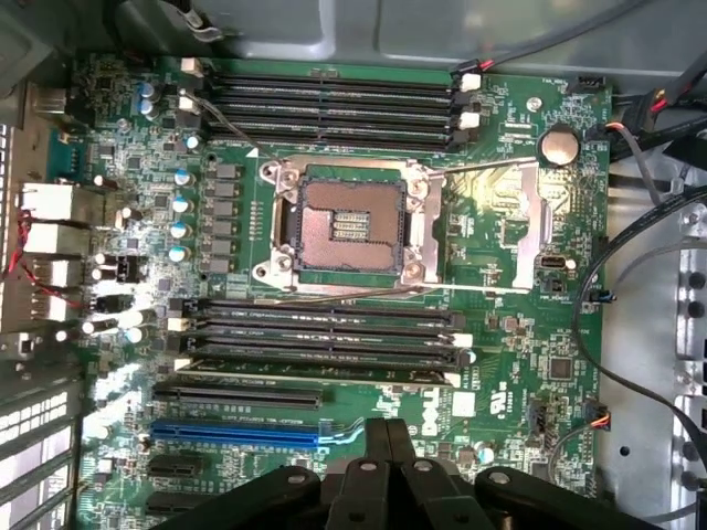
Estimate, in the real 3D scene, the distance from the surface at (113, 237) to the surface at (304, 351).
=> Approximately 12.5 cm.
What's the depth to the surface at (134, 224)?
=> Approximately 24.2 cm.
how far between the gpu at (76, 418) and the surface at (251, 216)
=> No gpu in view, so I can't say.
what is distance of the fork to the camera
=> This image doesn't seem to have a fork in it.
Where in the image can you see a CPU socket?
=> (348, 226)
